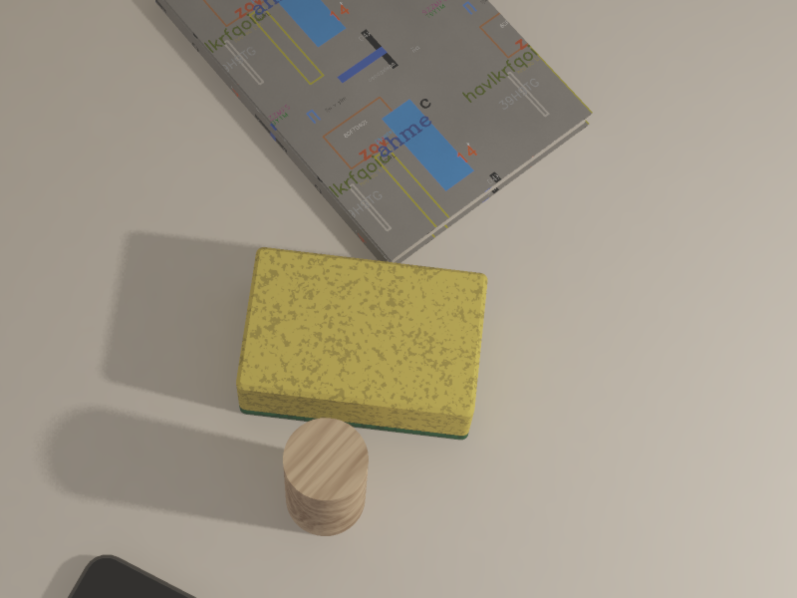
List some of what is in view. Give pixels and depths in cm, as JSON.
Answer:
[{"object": "sponge", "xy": [362, 343], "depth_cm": 79.9}]

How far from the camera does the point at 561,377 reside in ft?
2.750

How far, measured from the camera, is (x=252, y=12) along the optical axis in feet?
2.917

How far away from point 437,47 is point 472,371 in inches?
7.19

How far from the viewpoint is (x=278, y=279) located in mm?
809

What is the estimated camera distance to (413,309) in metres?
0.806

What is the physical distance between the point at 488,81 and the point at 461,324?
0.143 m

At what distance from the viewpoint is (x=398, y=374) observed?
31.27 inches

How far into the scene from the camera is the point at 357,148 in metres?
0.864

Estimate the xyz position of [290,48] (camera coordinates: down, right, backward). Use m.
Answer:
(-0.125, -0.054, -0.882)

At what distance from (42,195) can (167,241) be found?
6.6cm

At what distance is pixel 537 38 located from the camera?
90.5 centimetres

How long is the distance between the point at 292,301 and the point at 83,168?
140mm

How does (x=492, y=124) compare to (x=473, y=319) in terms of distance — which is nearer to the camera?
(x=473, y=319)

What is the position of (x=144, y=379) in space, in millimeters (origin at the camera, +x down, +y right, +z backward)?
(38, -119, -830)

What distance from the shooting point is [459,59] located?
0.884 meters

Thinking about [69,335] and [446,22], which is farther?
[446,22]
